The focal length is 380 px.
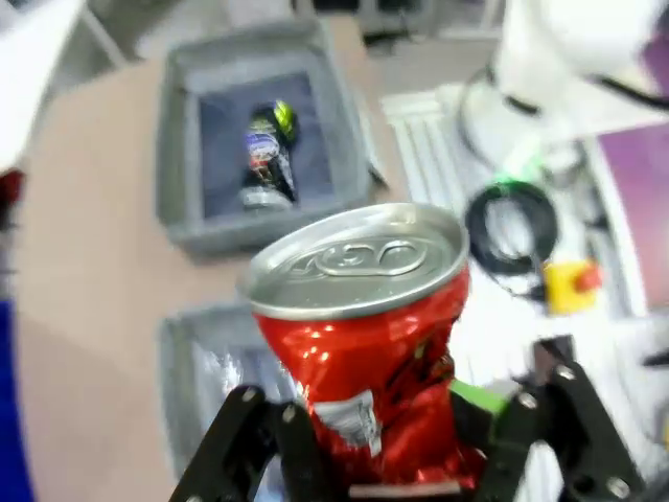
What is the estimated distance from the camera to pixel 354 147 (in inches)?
14.90

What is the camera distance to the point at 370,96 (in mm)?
485

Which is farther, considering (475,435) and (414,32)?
(414,32)

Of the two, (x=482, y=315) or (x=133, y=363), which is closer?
(x=133, y=363)

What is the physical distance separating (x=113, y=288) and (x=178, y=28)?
1705 millimetres

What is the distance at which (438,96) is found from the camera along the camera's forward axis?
0.644 m

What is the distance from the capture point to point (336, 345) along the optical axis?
8.9 centimetres

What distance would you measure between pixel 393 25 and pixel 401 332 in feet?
5.852

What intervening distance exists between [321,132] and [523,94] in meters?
0.275

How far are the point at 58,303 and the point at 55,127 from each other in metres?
0.335

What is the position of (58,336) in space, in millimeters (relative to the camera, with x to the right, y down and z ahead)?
(-380, 109, 413)

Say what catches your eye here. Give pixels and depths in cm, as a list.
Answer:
- red can (366,335): 8.8 cm

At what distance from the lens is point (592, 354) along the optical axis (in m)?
0.495

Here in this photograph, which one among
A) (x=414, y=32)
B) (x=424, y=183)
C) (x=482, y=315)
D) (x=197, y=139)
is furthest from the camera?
(x=414, y=32)

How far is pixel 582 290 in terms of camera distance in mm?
451

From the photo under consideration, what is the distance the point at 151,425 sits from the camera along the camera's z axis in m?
0.376

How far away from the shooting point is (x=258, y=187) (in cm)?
38.4

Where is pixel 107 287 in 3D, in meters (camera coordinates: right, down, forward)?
(-0.295, 0.039, 0.428)
